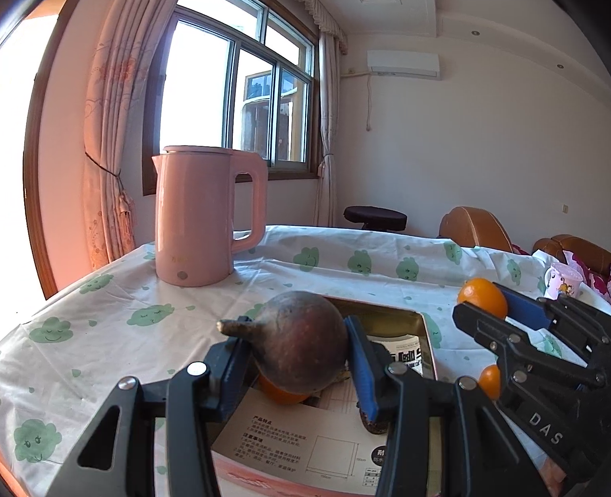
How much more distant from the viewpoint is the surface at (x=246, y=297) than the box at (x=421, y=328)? ~107 millimeters.
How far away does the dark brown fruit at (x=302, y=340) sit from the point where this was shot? ~90 millimeters.
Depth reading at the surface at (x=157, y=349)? ~206 millimeters.
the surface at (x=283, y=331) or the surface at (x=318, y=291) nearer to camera The surface at (x=283, y=331).
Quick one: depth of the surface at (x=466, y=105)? ~1775 millimeters.
